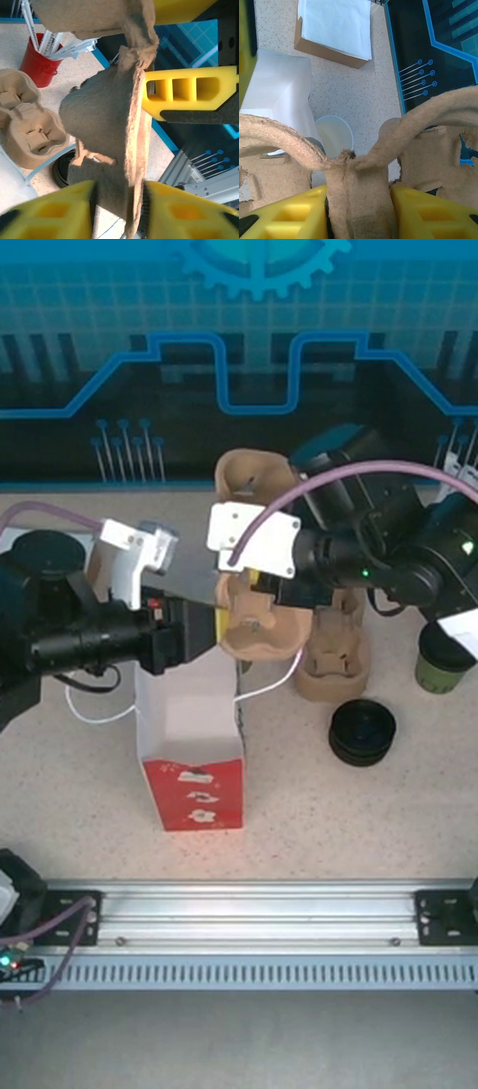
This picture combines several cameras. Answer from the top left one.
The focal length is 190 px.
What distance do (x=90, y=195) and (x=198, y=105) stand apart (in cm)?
6.1

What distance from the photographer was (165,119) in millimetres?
98

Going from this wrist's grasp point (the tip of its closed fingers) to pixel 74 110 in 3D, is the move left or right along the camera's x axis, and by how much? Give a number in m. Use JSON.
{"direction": "left", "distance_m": 0.023}

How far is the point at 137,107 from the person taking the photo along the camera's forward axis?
7.5 centimetres

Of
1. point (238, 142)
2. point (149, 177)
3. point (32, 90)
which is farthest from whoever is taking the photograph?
point (238, 142)

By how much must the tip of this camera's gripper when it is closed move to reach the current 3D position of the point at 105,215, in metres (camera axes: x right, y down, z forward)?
(-0.034, 0.203, 0.381)

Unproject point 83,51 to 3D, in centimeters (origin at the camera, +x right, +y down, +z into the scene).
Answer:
(-8.9, -16.7, 47.5)

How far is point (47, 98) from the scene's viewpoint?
556 mm

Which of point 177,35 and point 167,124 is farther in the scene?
point 167,124

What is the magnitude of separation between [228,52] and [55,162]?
39.5cm

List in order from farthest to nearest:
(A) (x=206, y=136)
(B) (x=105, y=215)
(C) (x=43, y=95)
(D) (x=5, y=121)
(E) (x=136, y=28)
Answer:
(A) (x=206, y=136) → (C) (x=43, y=95) → (B) (x=105, y=215) → (D) (x=5, y=121) → (E) (x=136, y=28)

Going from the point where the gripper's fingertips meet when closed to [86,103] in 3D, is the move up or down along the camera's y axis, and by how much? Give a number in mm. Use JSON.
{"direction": "up", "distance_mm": 41}

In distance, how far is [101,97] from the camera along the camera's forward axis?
8.3 cm

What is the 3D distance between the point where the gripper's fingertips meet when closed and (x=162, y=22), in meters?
0.097

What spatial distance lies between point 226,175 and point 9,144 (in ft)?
1.416

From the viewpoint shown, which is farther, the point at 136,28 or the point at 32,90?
the point at 32,90

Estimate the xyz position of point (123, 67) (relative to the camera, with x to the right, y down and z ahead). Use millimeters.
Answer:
(2, -21, 79)

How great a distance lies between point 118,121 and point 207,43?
0.663 meters

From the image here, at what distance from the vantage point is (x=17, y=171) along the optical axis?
0.563 feet

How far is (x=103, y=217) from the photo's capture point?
0.468 metres

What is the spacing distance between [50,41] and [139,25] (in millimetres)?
515

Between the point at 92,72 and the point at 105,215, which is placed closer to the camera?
the point at 105,215

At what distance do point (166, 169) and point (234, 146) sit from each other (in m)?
0.256

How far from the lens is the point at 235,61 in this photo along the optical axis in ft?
0.378

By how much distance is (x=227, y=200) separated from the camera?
389 mm

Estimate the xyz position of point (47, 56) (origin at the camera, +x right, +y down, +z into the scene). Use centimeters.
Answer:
(-18.7, -16.4, 50.0)

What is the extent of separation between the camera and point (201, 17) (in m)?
0.117
